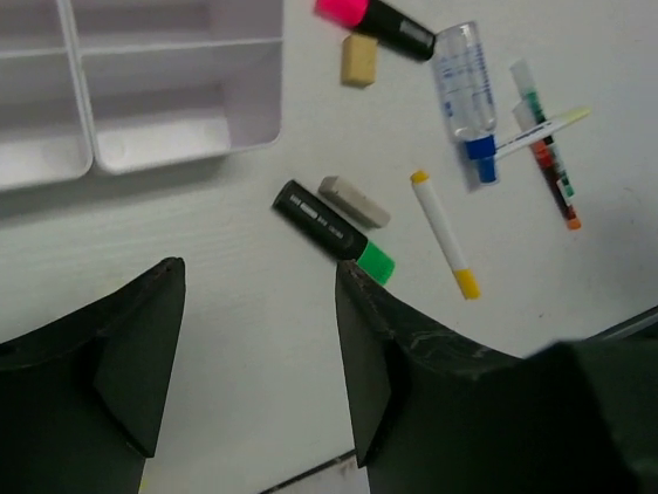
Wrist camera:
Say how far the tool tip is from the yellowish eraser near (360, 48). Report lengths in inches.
About 9.4 in

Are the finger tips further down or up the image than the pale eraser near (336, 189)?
Down

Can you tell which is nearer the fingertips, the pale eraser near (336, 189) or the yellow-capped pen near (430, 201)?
The pale eraser

